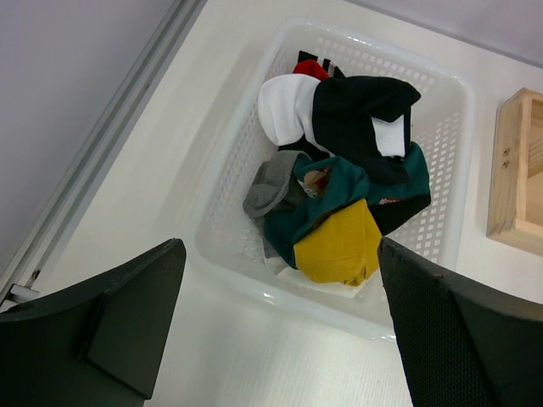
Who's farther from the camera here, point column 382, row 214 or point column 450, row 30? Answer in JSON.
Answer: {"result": "point column 450, row 30"}
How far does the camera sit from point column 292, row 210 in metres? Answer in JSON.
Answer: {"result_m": 0.384}
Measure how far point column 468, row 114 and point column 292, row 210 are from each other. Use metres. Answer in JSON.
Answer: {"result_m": 0.246}
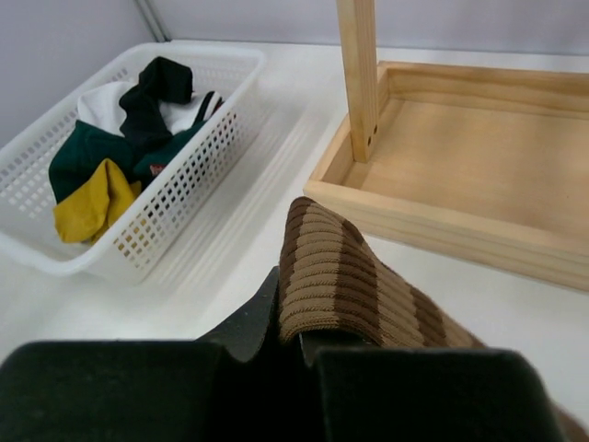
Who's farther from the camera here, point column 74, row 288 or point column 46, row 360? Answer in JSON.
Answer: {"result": "point column 74, row 288"}
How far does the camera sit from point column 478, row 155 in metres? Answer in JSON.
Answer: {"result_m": 0.402}
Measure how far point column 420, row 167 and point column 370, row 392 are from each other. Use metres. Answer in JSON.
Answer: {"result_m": 0.410}
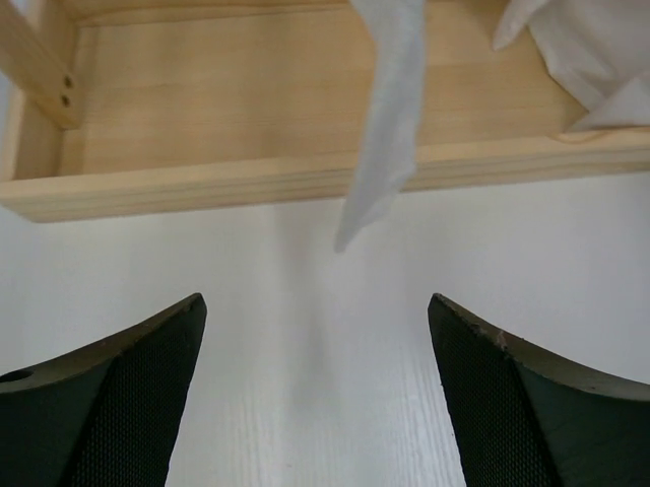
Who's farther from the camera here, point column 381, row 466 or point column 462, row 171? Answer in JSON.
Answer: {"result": "point column 462, row 171"}
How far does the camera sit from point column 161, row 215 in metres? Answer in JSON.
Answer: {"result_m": 0.352}
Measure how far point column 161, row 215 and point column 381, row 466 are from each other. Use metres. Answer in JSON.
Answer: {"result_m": 0.272}
